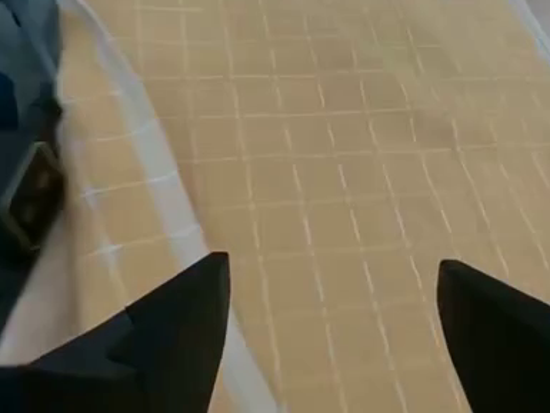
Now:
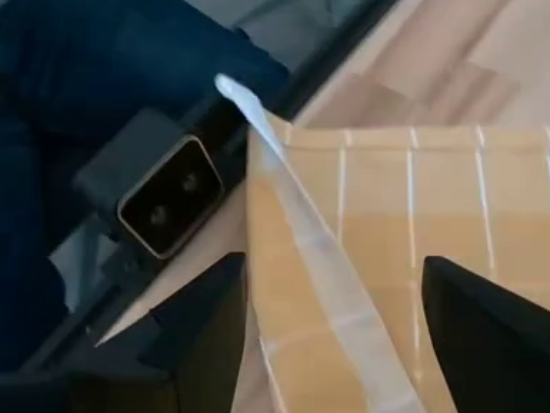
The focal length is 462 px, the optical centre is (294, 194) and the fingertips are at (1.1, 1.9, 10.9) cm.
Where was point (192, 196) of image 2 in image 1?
[47, 192]
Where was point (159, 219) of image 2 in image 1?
[29, 216]
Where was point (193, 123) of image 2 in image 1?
[31, 126]
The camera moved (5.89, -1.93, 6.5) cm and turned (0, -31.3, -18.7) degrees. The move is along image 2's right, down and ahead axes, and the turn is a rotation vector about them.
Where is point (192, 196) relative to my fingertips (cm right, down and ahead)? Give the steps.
Same point in image 1: (47, 192)
Lens distortion: small
Without the rotation = (47, 192) rotated by (0, 31.3, 18.7) degrees = (327, 161)
Shift in x = 327 - 192 = 135 px
Pixels from centre = 327 - 294 = 33 px
Depth = (focal length * move right - pixels from centre * move ahead) / shift = (462 * 5.89 - 33 * 6.5) / 135 = (2721.18 - 214.5) / 135 = 2506.68 / 135 = 18.6 cm
Right of the camera = (x - centre x) * depth / focal length = (192 - 294) * 18.6 / 462 = -4.1 cm
Down from the camera = (y - centre y) * depth / focal length = (196 - 194) * 18.6 / 462 = 0.1 cm
Offset = (right, down, depth) - fingertips = (-4.1, 0.1, 18.6) - (1.1, 1.9, 10.9) = (-5.2, -1.8, 7.7) cm
Between the fingers? no
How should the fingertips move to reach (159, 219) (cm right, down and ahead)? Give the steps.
Same point in image 1: (29, 216)
Lens distortion: small
Without the rotation = (29, 216) rotated by (0, 31.3, 18.7) degrees = (308, 177)
Shift in x = 308 - 159 = 149 px
Pixels from centre = 308 - 294 = 14 px
Depth = (focal length * move right - pixels from centre * move ahead) / shift = (462 * 5.89 - 14 * 6.5) / 149 = (2721.18 - 91) / 149 = 2630.18 / 149 = 17.7 cm
Right of the camera = (x - centre x) * depth / focal length = (159 - 294) * 17.7 / 462 = -5.2 cm
Down from the camera = (y - centre y) * depth / focal length = (219 - 194) * 17.7 / 462 = 1.0 cm
Offset = (right, down, depth) - fingertips = (-5.2, 1.0, 17.7) - (1.1, 1.9, 10.9) = (-6.3, -0.9, 6.8) cm
Between the fingers? no
